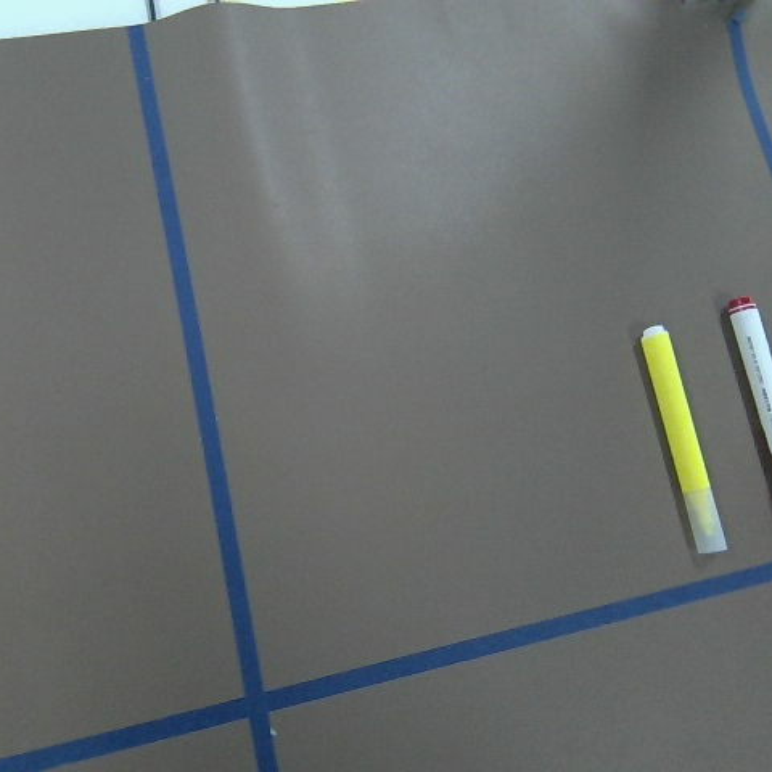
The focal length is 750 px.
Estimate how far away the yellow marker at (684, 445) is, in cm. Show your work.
Actual size ≈ 13.0 cm
Endpoints: (652, 326), (713, 553)
Apparent size = √((713 − 652)² + (553 − 326)²) = 235 px
Distance from the camera = focal length × actual size ÷ apparent size = 750 × 13.0 ÷ 235 = 41.5 cm
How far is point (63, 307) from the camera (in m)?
0.400
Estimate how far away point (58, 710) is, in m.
0.353
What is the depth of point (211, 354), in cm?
40.3
